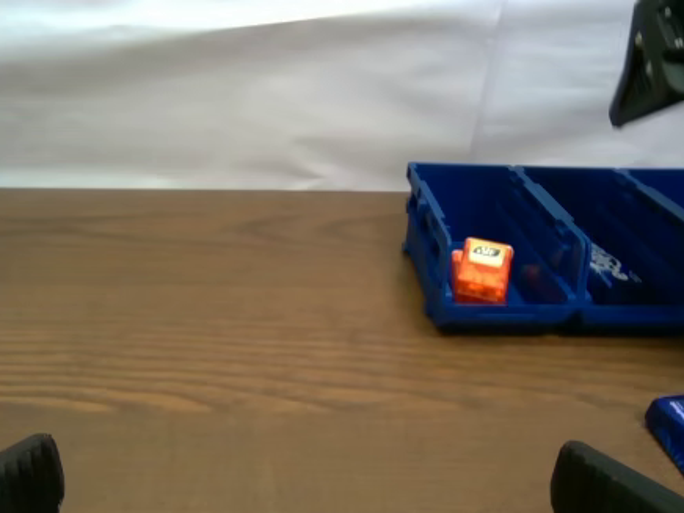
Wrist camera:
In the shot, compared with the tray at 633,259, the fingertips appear lower.
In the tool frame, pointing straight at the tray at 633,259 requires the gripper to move down.
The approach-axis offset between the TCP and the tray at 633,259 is 34.4 cm.
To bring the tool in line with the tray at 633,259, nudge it right.
